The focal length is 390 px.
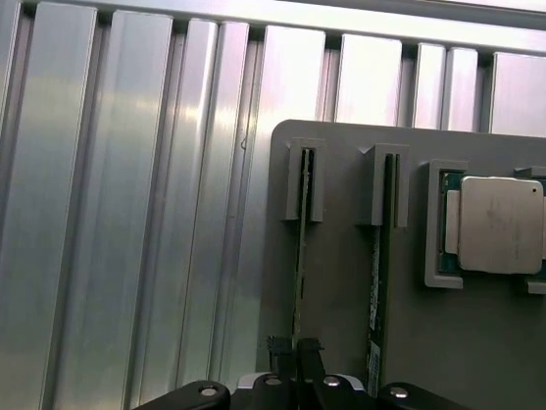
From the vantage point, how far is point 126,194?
0.633 feet

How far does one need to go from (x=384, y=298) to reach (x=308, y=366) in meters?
0.059

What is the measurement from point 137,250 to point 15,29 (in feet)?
0.431

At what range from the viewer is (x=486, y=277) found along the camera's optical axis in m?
0.182

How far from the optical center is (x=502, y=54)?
0.650 ft

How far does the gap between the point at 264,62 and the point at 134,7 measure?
73 millimetres

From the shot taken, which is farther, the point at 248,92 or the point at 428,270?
the point at 248,92

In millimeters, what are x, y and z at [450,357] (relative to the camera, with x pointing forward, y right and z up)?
(180, 84, -72)

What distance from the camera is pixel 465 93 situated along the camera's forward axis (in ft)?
0.646

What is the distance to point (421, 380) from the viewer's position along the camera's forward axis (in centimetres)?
17.9

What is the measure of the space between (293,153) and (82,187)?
0.108m

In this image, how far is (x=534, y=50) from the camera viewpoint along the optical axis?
198 mm

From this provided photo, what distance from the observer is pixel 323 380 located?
0.360 ft

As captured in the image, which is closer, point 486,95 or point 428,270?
point 428,270

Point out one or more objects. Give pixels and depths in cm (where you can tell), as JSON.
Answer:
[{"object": "CPU", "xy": [501, 225], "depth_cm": 17.1}, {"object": "grey holder plate", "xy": [345, 300], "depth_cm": 18.2}, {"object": "ram", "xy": [301, 250]}, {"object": "ribbed aluminium table", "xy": [111, 212], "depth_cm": 19.2}]

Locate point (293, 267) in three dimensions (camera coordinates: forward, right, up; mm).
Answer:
(185, 10, -30)

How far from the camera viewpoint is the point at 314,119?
0.639 feet
